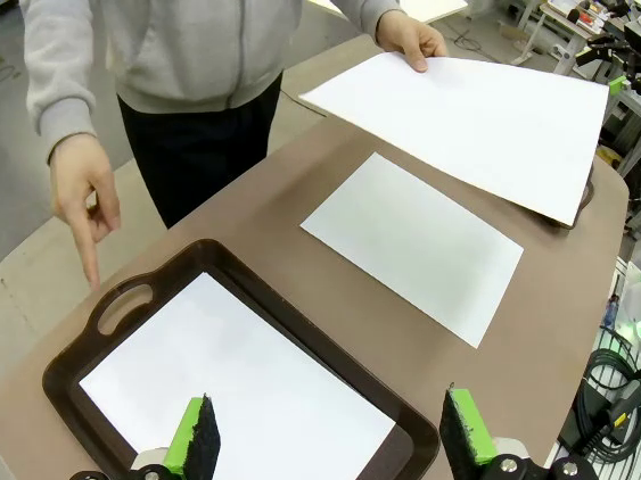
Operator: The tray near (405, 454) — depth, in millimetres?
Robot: 431 millimetres
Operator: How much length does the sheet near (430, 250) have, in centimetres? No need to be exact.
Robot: 29 centimetres
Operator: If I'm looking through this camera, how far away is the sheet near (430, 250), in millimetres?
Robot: 582 millimetres
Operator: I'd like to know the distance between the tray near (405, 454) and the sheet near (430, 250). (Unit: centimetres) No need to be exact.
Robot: 29 centimetres
